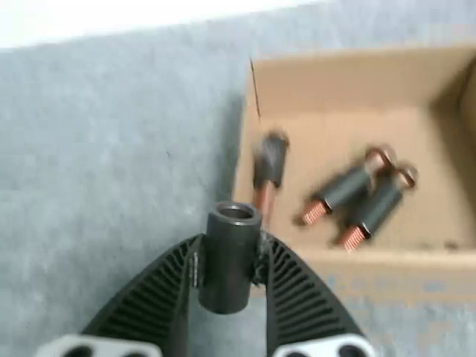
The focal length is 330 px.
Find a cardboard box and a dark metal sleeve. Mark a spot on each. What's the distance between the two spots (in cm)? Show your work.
Cardboard box: at (338, 103), depth ≈ 25.1 cm
Dark metal sleeve: at (230, 241), depth ≈ 11.3 cm
Offset in the image plane ≈ 10.7 cm
Depth offset = 25.1 − 11.3 = 13.8 cm
Distance = √(offset in the image plane² + depth offset²) = √(10.7² + 13.8²) = 17.5 cm
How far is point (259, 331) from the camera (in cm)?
17.0
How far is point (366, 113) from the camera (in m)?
0.252
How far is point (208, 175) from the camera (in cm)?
23.8
